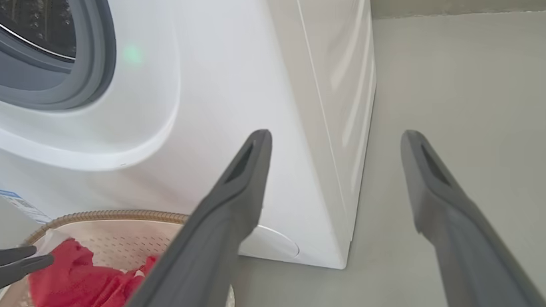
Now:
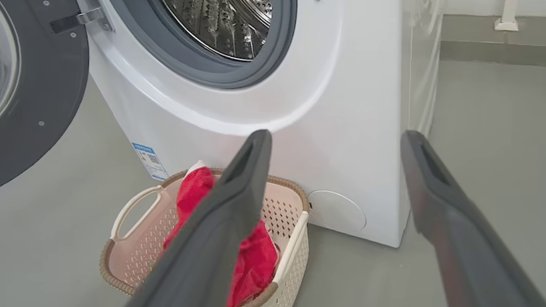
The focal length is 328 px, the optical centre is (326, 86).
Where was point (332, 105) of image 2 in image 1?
[199, 117]
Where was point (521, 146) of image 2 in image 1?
[474, 108]
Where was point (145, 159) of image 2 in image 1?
[17, 204]
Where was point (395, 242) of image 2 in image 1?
[339, 263]
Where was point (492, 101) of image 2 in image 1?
[438, 59]
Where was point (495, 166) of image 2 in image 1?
[448, 137]
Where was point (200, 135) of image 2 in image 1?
[56, 173]
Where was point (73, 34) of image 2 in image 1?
out of view
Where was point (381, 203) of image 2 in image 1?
[306, 229]
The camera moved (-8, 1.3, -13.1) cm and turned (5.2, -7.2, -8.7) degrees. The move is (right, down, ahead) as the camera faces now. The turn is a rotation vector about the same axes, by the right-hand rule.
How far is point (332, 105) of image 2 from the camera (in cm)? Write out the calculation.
In image 1: (199, 117)
Lens distortion: small
Without the rotation = (199, 117) rotated by (-5.2, 7.2, 8.7) degrees = (238, 129)
Parallax in x = 238 - 332 = -94 px
Pixels from centre = 238 - 326 = -88 px
Depth = (focal length * move right - pixels from centre * move ahead) / parallax = (328 * (-8) - (-88) * (-13.1)) / (-94) = (-2624 - 1152.8) / (-94) = -3776.8 / (-94) = 40.2 cm
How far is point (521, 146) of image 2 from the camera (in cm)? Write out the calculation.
In image 1: (474, 108)
Lens distortion: small
Without the rotation = (474, 108) rotated by (-5.2, 7.2, 8.7) degrees = (521, 168)
Parallax in y = 168 - 146 = 22 px
Pixels from centre = 168 - 86 = 82 px
Depth = (focal length * move down - pixels from centre * move ahead) / parallax = (328 * 1.3 - 82 * (-13.1)) / 22 = (426.4 - (-1074.2)) / 22 = 1500.6 / 22 = 68.2 cm
